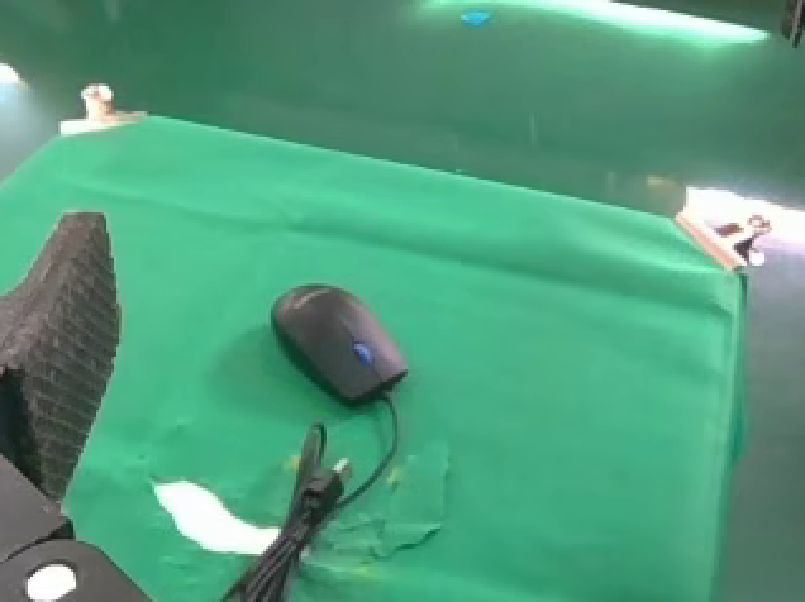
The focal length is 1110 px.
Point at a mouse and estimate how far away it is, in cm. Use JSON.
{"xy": [340, 342], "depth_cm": 70.8}
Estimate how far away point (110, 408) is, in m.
0.689
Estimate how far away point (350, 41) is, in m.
2.822
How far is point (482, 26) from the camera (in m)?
2.913
